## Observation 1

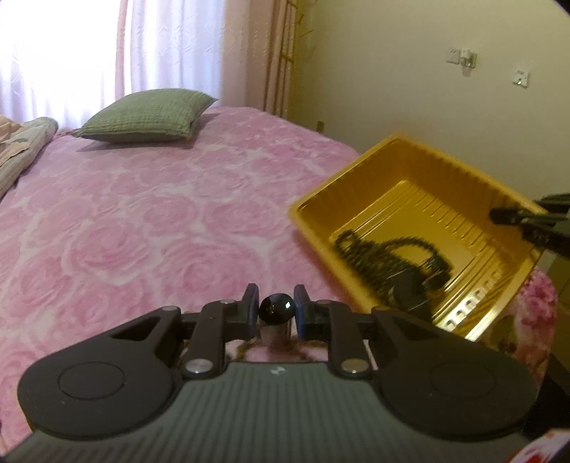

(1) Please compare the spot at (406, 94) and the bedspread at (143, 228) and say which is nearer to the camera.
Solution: The bedspread at (143, 228).
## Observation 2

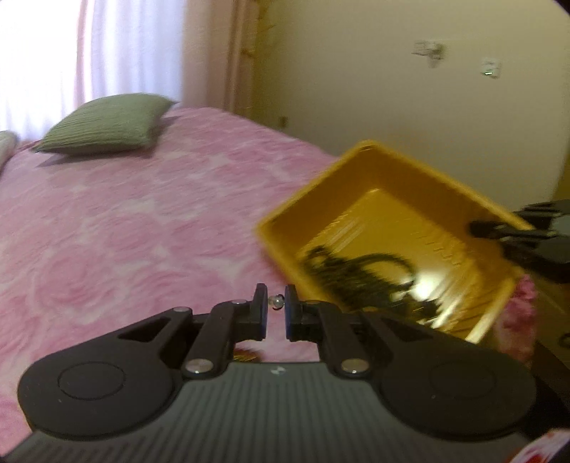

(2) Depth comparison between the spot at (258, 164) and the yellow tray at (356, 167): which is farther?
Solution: The spot at (258, 164).
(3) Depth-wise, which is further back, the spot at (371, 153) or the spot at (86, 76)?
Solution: The spot at (86, 76).
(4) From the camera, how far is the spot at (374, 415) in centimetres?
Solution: 4.2cm.
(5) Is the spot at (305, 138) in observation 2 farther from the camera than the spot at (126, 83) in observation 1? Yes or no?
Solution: Yes.
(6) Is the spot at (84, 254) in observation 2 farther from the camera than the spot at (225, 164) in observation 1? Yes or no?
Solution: No.
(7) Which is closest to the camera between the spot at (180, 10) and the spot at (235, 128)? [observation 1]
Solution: The spot at (235, 128).
